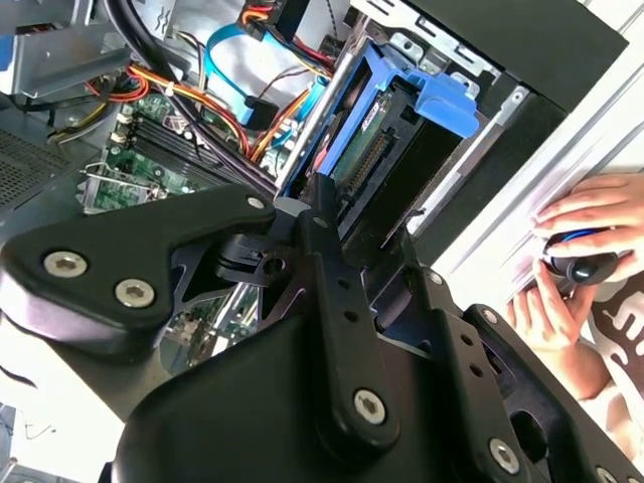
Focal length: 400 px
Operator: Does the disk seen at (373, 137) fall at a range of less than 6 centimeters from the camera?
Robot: Nope
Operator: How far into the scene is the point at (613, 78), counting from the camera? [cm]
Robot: 34.0 centimeters
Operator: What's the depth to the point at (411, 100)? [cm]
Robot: 12.6 centimeters
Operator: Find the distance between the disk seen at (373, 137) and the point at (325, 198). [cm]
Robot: 2.7 centimeters
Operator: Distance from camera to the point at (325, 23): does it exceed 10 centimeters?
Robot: Yep
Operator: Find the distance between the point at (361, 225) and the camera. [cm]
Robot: 13.5 centimeters
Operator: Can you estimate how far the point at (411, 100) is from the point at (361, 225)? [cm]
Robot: 4.3 centimeters
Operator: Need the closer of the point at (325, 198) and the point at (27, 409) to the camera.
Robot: The point at (27, 409)
